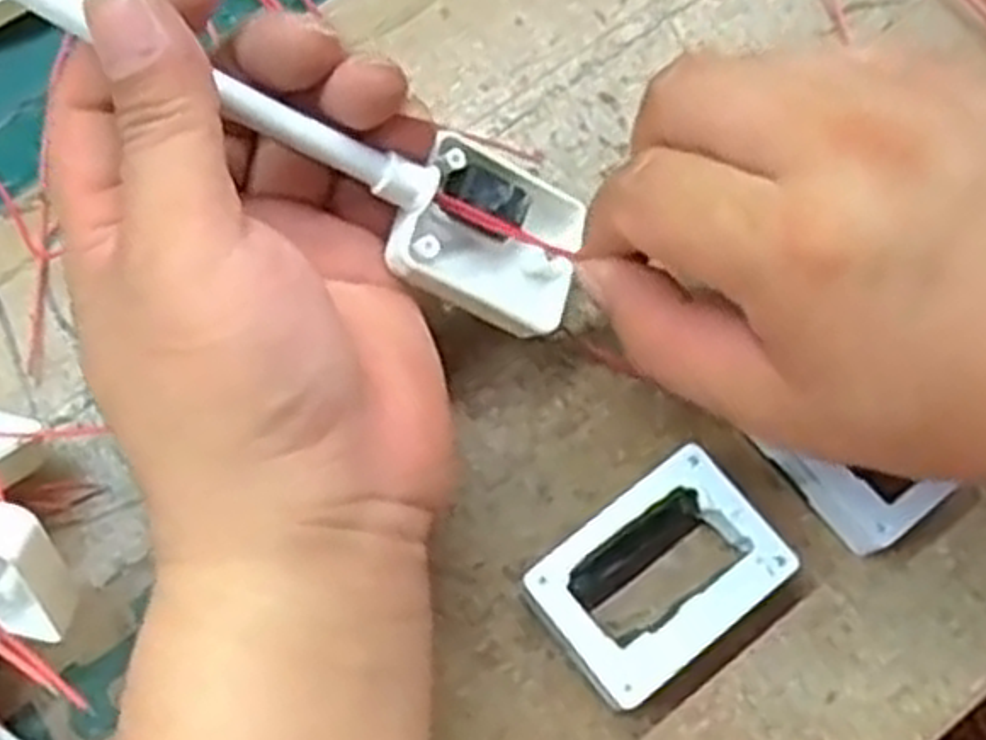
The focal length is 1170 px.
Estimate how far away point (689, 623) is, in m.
0.28
